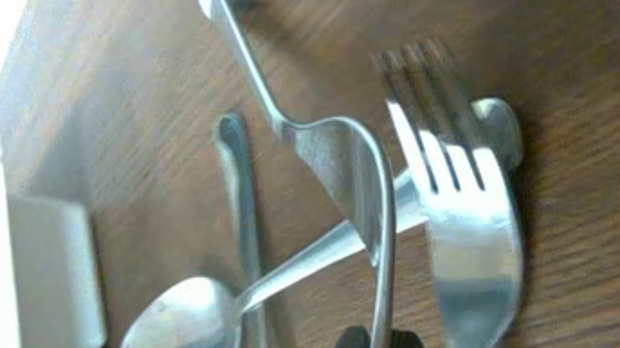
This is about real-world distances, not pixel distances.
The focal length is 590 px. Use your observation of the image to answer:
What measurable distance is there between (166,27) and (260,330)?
0.14 meters

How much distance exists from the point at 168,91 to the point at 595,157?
0.660ft

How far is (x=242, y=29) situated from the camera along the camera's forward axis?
0.699ft

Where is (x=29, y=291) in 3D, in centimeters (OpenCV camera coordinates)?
(-13.4, 5.6, 30.1)

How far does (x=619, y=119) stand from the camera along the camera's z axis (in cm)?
10.5

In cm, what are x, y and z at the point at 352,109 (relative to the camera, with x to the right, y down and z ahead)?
(1.2, -1.9, 16.7)

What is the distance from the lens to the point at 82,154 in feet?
1.20

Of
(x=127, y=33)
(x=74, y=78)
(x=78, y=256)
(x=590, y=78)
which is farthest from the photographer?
(x=74, y=78)

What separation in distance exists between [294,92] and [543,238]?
98 mm

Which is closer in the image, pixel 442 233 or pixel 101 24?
pixel 442 233

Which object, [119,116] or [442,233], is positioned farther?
[119,116]

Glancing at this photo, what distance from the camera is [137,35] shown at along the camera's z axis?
0.30 meters

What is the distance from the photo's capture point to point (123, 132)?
31.2 cm

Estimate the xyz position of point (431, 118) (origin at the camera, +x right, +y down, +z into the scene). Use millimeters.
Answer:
(26, -12, 120)

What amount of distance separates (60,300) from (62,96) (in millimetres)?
149

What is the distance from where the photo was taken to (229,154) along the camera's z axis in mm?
222

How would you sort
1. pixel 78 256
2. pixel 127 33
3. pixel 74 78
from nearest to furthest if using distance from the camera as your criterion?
pixel 127 33, pixel 78 256, pixel 74 78

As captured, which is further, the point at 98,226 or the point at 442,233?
the point at 98,226

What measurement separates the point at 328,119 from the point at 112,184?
0.621 feet

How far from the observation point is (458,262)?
12.6cm

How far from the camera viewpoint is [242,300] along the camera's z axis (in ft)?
0.68

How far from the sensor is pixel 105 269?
0.33m

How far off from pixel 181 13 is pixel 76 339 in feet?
0.57
